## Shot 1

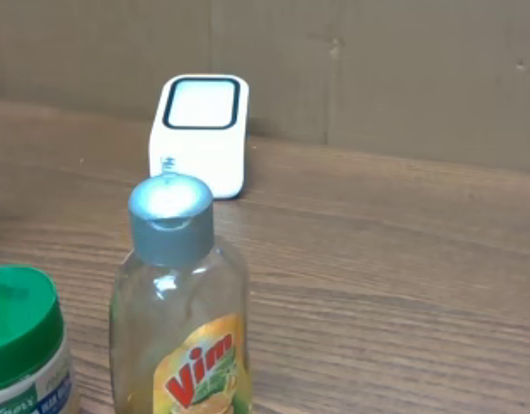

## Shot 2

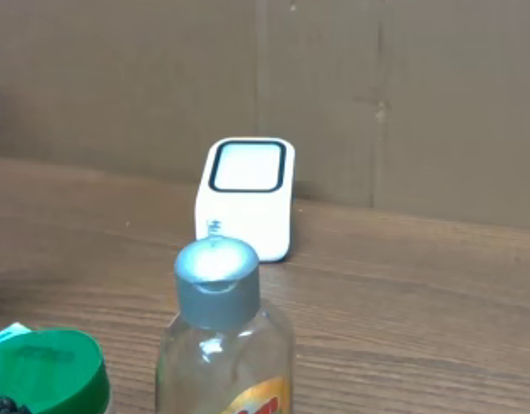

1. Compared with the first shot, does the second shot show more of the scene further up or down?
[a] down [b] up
[b] up
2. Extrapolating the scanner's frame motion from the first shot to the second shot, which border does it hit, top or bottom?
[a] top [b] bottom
[b] bottom
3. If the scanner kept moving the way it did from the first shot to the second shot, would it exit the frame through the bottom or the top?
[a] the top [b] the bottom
[b] the bottom
